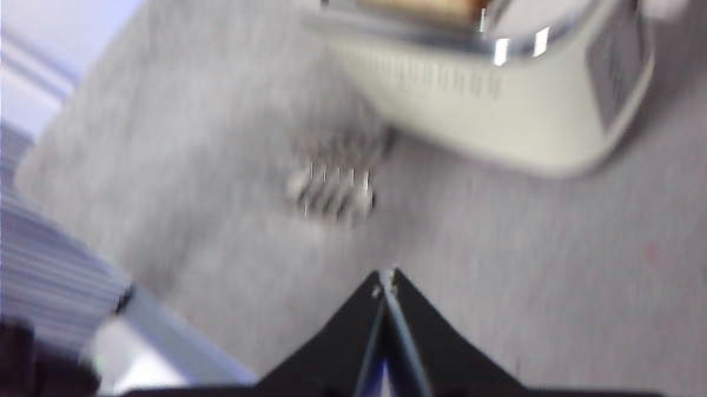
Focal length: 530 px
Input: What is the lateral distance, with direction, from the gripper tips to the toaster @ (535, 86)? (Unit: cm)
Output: right: 9.2 centimetres
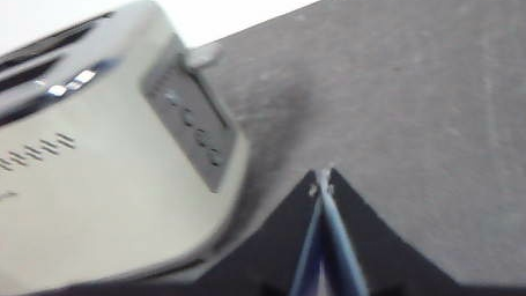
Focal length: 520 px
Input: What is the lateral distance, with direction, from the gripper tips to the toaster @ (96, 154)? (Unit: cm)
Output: left: 15.0 centimetres
